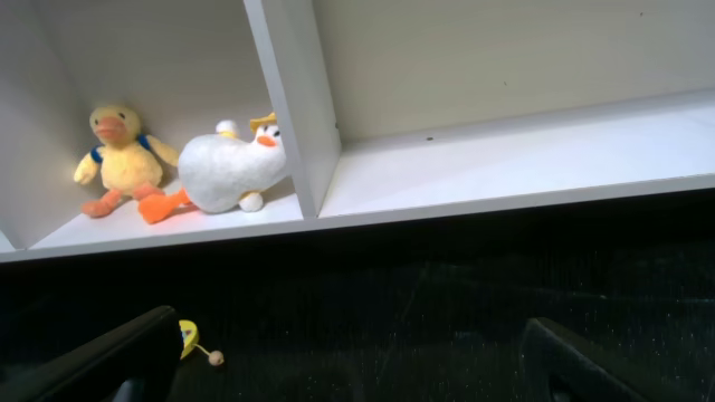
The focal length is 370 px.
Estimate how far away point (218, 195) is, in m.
0.348
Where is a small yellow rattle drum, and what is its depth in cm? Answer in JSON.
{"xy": [192, 338], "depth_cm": 33.5}
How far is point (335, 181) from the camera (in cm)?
38.3
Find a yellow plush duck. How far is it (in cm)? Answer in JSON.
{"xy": [117, 156], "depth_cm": 42.3}
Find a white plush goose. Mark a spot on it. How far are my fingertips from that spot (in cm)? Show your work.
Where the fingertips would meet: pixel (356, 316), depth ≈ 9.9 cm
White plush goose: pixel (229, 168), depth ≈ 33.7 cm
Forward = object depth − fingertip depth = 33.7 − 9.9 = 23.8 cm
Right of the fingertips ≈ -11.6 cm
Down from the fingertips ≈ -6.4 cm
Straight-line distance = √(forward² + right² + down²) = √(23.8² + (-11.6)² + (-6.4)²) = 27.2 cm
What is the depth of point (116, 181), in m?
0.422
